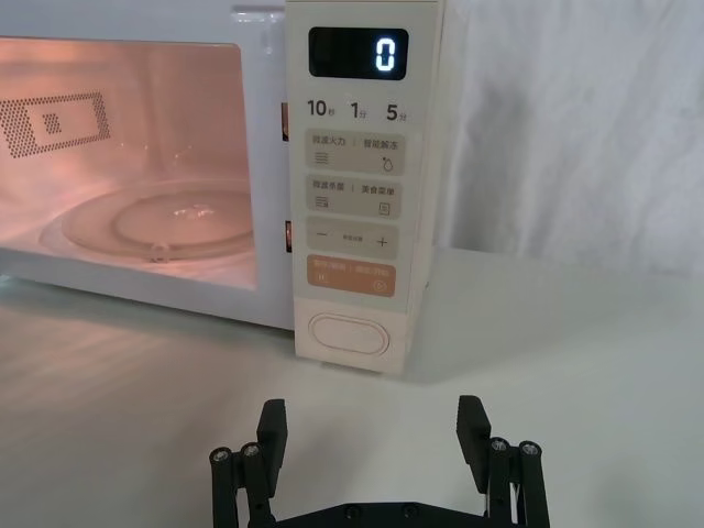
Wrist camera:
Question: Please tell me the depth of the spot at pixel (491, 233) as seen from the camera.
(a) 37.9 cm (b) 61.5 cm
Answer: (b)

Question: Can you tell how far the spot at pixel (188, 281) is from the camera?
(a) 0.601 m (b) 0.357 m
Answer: (b)

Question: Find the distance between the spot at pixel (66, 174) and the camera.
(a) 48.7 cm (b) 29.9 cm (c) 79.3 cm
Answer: (a)

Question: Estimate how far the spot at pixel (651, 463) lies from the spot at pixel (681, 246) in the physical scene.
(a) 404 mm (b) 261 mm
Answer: (a)

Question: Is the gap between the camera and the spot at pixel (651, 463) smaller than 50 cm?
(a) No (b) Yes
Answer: (b)

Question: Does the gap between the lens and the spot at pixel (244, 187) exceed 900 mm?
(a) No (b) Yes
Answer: (a)

